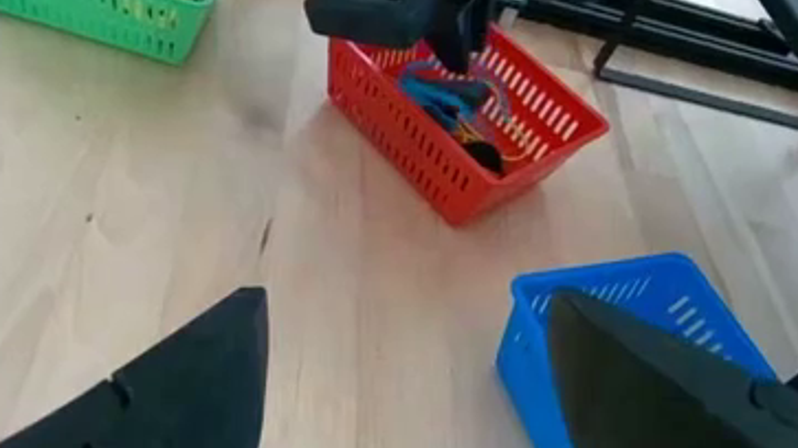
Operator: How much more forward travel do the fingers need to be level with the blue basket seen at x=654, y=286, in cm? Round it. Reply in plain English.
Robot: Ignoring sideways offset, the blue basket seen at x=654, y=286 is ahead of the fingertips along the gripper's axis by 23 centimetres.
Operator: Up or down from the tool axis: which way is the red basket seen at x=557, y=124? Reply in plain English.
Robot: In the gripper's own frame, pointing straight at the red basket seen at x=557, y=124 requires the gripper to move down.
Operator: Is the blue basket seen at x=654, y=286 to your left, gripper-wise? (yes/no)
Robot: no
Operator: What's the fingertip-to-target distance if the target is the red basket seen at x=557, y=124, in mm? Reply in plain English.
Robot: The straight-line distance between the gripper tips and the red basket seen at x=557, y=124 is 367 millimetres.
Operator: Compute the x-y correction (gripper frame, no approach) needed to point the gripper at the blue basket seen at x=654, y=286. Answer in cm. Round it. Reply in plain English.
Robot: To center the blue basket seen at x=654, y=286 on the tool axis, the gripper moves 15 centimetres right and 12 centimetres down.
